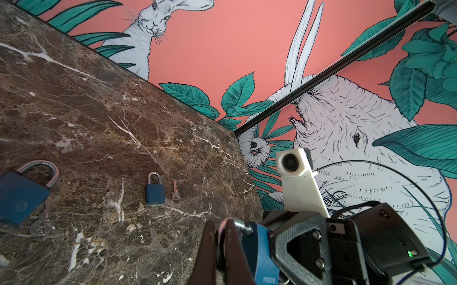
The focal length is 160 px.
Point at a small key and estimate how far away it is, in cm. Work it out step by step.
Location: (175, 193)
Edge pixels: (176, 181), (176, 200)
Apparent span = 200 - 181 = 19 px
Actual span ~ 4.2 cm
Depth = focal length * actual span / apparent span = 160 * 4.2 / 19 = 35.4 cm
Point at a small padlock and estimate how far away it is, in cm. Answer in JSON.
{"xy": [154, 193], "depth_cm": 31.6}
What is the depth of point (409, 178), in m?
0.566
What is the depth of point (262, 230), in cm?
12.6
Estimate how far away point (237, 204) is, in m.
0.579
